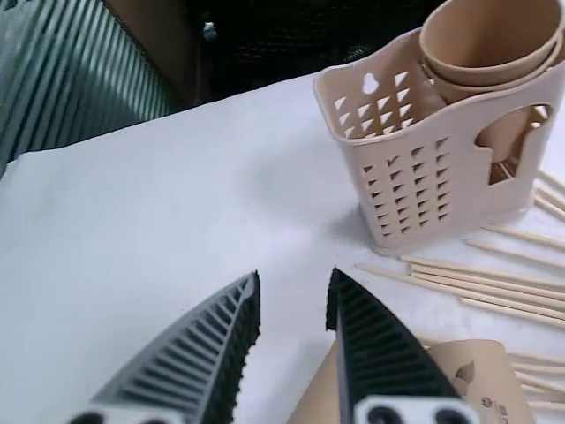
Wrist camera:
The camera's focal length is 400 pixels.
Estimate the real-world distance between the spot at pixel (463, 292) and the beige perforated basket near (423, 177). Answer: Approx. 11.2 centimeters.
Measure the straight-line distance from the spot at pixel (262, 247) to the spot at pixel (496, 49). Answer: Approx. 25.4 centimeters.
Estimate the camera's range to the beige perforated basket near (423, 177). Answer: Approx. 27.2 centimeters.
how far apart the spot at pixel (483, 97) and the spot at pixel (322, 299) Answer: Approx. 20.8 centimeters.
